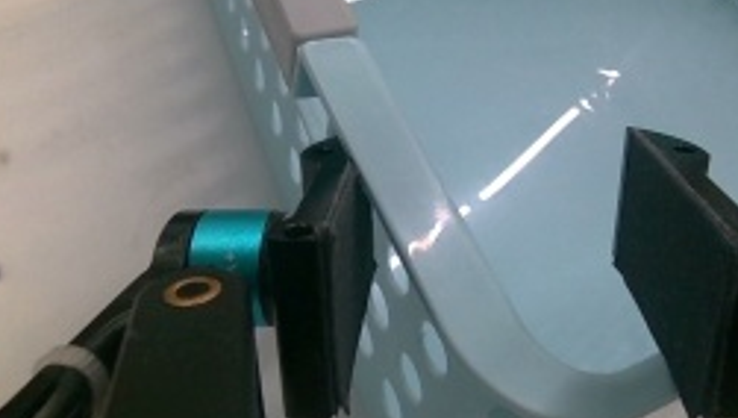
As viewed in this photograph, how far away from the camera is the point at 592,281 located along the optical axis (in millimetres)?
185

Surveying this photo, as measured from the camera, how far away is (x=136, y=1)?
8.23 inches

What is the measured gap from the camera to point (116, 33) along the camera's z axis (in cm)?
19.9

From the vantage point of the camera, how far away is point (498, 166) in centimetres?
20.1

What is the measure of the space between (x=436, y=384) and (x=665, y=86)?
7.97 inches

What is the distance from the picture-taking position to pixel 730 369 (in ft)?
0.230

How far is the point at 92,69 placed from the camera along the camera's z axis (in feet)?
0.623

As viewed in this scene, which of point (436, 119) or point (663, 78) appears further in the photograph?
point (663, 78)

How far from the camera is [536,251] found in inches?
7.32

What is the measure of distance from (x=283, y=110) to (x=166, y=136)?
0.041m

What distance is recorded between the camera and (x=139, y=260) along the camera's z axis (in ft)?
0.529

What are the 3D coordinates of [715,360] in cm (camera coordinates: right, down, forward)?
(4.0, 1.8, 7.1)

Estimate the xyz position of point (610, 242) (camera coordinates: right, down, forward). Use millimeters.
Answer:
(77, 11, 196)

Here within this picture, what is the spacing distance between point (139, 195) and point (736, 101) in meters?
0.237

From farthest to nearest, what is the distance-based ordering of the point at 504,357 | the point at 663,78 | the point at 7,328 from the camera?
the point at 663,78 → the point at 7,328 → the point at 504,357

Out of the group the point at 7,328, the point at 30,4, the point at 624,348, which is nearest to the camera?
the point at 7,328

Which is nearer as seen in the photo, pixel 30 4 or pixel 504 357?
pixel 504 357

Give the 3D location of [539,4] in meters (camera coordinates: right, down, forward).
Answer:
(0.072, -0.086, 0.258)

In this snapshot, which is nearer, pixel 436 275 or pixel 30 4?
pixel 436 275

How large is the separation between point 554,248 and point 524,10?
114 millimetres

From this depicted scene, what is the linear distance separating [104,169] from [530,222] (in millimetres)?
119

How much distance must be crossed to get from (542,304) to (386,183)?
0.103 meters

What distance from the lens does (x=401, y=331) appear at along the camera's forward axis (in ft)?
0.351
